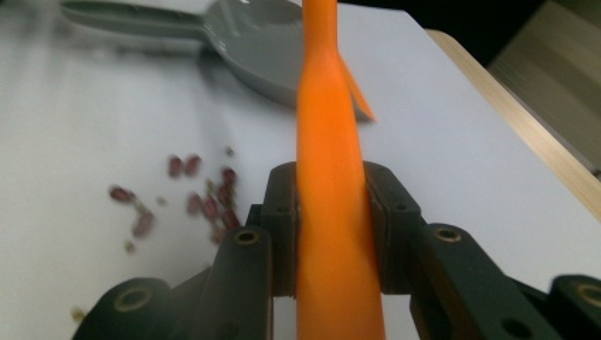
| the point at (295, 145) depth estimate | 245 mm |
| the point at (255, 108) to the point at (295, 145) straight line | 51 mm |
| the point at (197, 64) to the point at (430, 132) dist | 230 mm |
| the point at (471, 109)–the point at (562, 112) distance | 1238 mm |
